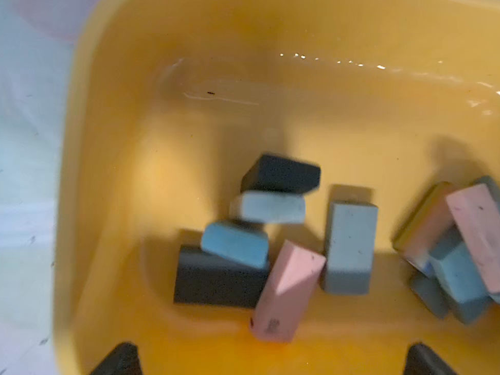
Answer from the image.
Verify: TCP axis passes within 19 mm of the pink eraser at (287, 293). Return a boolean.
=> false
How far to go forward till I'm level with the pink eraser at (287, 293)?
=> Approximately 2.1 in.
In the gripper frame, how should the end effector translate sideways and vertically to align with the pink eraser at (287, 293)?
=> 0.2 in to the right; 1.8 in down.
